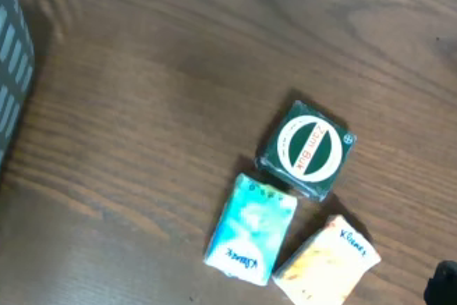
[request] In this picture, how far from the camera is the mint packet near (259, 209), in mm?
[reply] about 355 mm
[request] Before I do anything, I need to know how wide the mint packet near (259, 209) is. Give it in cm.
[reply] about 5.0 cm
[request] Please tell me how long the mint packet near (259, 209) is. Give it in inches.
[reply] about 3.0 in
